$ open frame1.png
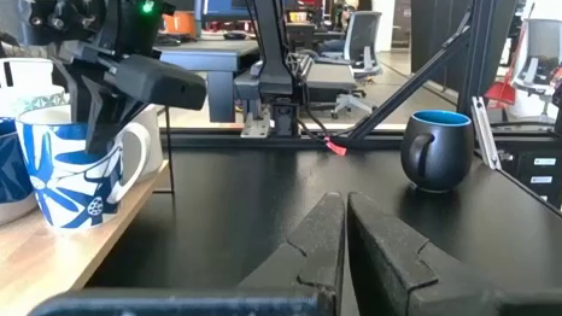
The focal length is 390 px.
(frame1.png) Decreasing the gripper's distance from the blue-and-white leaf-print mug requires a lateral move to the left.
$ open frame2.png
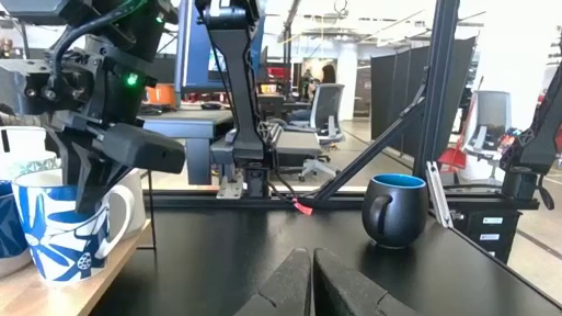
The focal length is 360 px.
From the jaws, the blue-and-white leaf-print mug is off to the left as seen in the photo.
